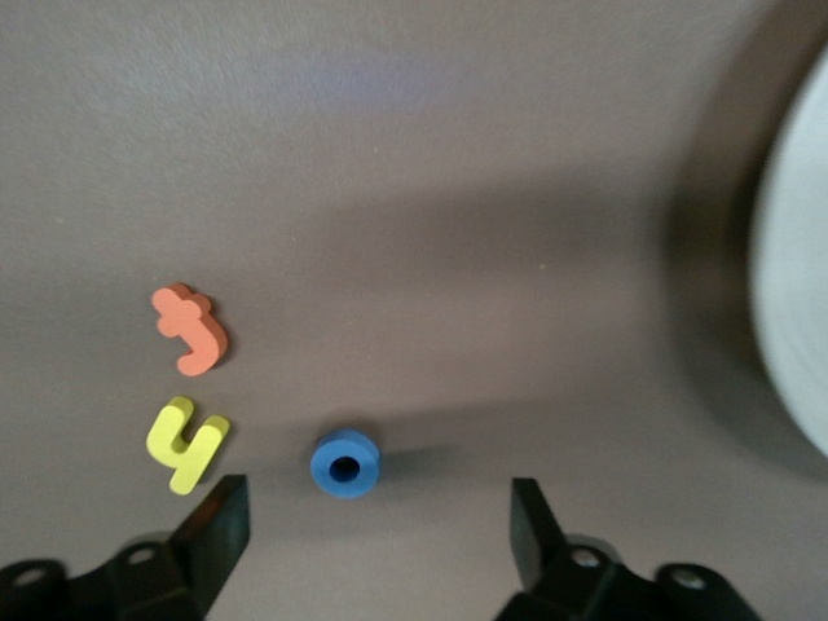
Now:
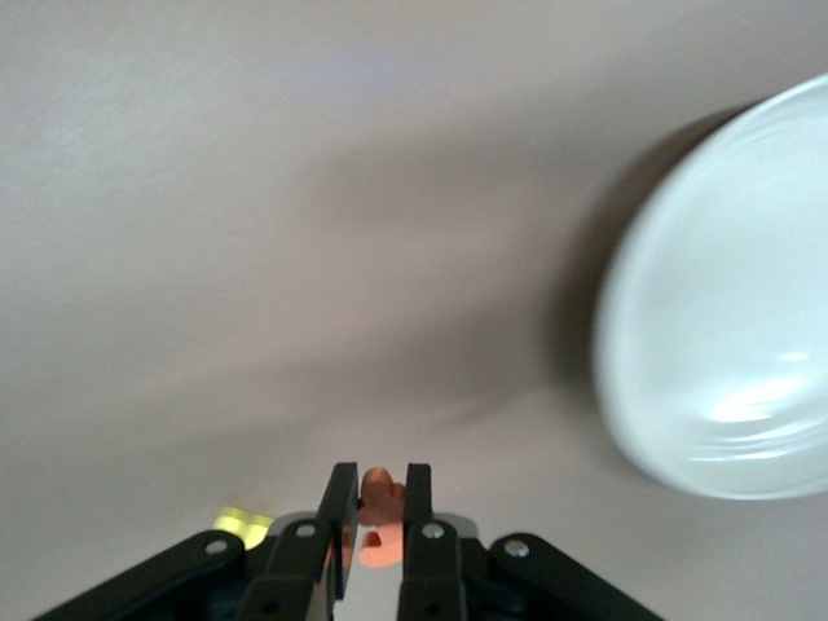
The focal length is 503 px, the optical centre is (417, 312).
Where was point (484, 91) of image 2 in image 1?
out of view
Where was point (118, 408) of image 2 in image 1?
[48, 219]
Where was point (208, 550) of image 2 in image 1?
on the gripper
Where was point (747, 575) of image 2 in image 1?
out of view
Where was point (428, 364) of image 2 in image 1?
[487, 221]
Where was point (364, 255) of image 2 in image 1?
[419, 29]
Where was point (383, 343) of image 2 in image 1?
[427, 177]
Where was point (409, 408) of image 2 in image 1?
[449, 286]
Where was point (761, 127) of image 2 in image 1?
out of view
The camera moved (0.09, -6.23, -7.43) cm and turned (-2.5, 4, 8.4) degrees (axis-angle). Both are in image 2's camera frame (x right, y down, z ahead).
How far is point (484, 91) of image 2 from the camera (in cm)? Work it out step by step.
In image 1: out of view, so can't triangulate
Depth: about 19.7 cm
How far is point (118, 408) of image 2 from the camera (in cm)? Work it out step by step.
In image 1: (48, 219)
Lens distortion: small
With the camera's turn undone = (48, 219) rotated by (2.5, -4, -8.4) degrees = (-24, 252)
Shift in y = 252 - 408 = -156 px
Pixels from centre = 252 - 312 = -60 px
Depth = (focal length * move down - pixels from centre * move ahead) / shift = (503 * (-6.23) - (-60) * (-7.43)) / (-156) = (-3133.69 - 445.8) / (-156) = -3579.49 / (-156) = 22.9 cm
